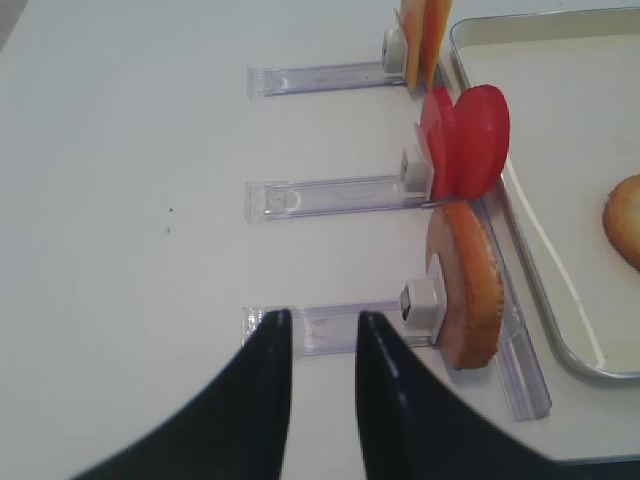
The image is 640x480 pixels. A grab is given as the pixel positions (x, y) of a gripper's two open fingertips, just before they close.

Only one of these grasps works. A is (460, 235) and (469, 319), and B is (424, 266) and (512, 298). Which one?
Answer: B

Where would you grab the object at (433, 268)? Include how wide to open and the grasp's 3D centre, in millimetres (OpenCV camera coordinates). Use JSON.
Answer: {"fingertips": [[416, 276], [513, 273]], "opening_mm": 54, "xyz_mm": [81, 32, 276]}

